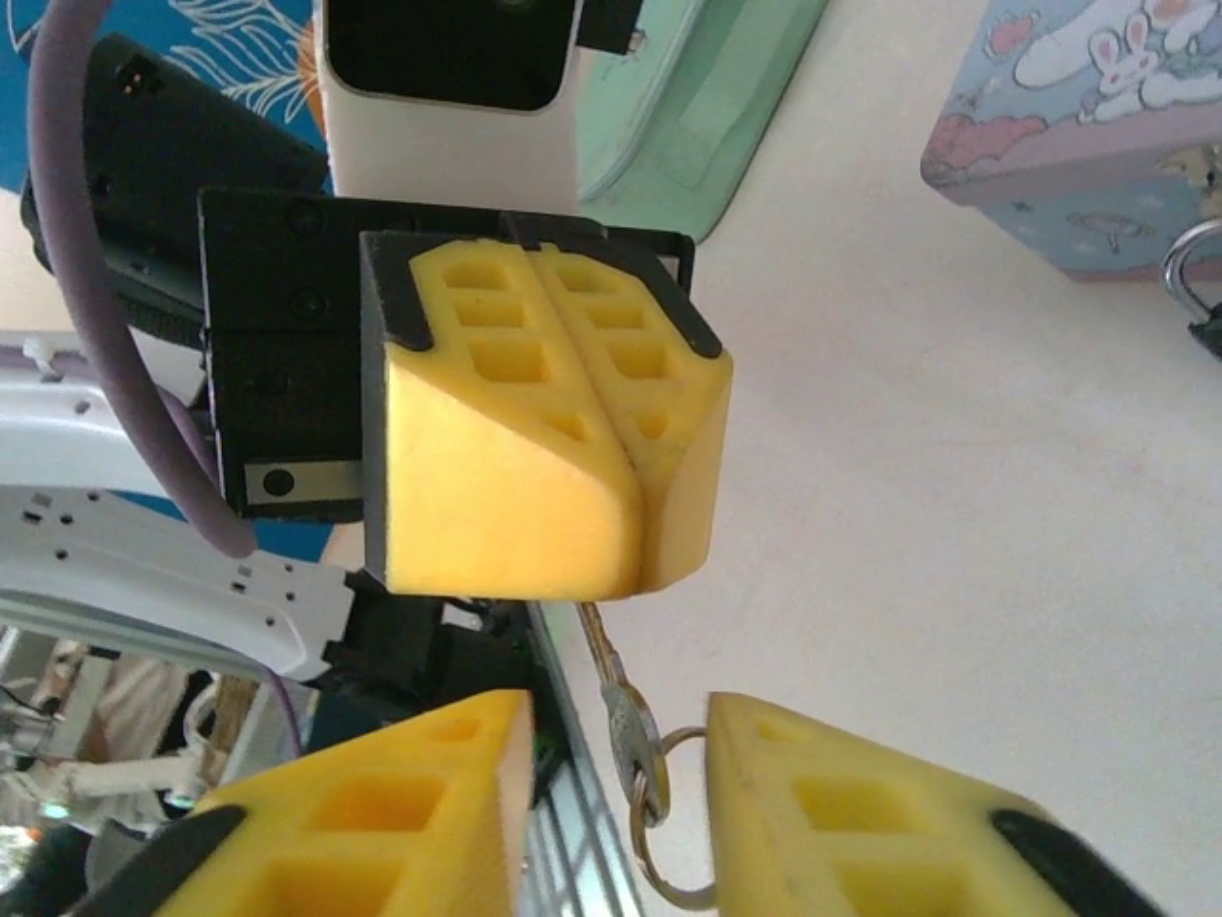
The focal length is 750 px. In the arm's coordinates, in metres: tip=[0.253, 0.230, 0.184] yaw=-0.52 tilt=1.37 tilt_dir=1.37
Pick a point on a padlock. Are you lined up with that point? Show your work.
Padlock: pixel (1209, 339)
Where the gripper would land if lowered vertically: right of the image
Gap right in the image ≈ 0.058 m (measured in the arm's xy plane; from this camera angle, the point appears left of the landing spot)
Gap up in the image ≈ 0.115 m
Image right, in the arm's axes = (cos(yaw), sin(yaw)) = (cos(-0.52), sin(-0.52)) = (0.868, -0.497)
Image up, in the arm's axes = (-sin(yaw), cos(yaw)) = (0.497, 0.868)
Move = gap right × image right + gap up × image up = 0.058 × (0.868, -0.497) + 0.115 × (0.497, 0.868) = (0.107, 0.071) m
Target = tip + move = (0.253, 0.230) + (0.107, 0.071) = (0.360, 0.301) m
Distance to move = √(0.107² + 0.071²) = 0.128 m
Lined up (within 0.02 m)? 0.128 ≥ 0.02, so no
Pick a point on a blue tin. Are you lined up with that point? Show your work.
Blue tin: pixel (1079, 134)
Where the gripper would land if lowered vertically: right of the image
Gap right in the image ≈ 0.069 m (measured in the arm's xy plane; from this camera angle, the point appears left of the landing spot)
Gap up in the image ≈ 0.155 m
Image right, in the arm's axes = (cos(yaw), sin(yaw)) = (cos(-0.52), sin(-0.52)) = (0.868, -0.497)
Image up, in the arm's axes = (-sin(yaw), cos(yaw)) = (0.497, 0.868)
Move = gap right × image right + gap up × image up = 0.069 × (0.868, -0.497) + 0.155 × (0.497, 0.868) = (0.137, 0.100) m
Target = tip + move = (0.253, 0.230) + (0.137, 0.100) = (0.390, 0.330) m
Distance to move = √(0.137² + 0.100²) = 0.170 m
Lined up (within 0.02 m)? 0.170 ≥ 0.02, so no
